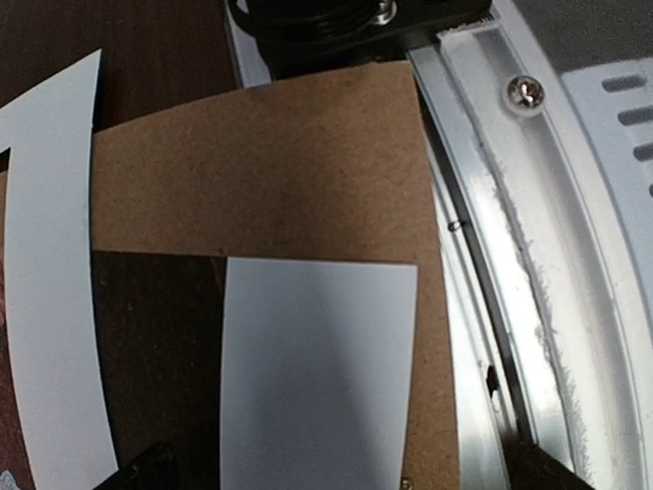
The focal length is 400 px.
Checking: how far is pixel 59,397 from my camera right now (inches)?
~4.2 in

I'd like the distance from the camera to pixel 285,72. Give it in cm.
~10.5 cm

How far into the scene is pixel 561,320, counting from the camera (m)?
~0.085 m

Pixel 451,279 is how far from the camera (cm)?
~9.3 cm

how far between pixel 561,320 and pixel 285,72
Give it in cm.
~9.7 cm

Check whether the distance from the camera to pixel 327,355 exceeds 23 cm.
no

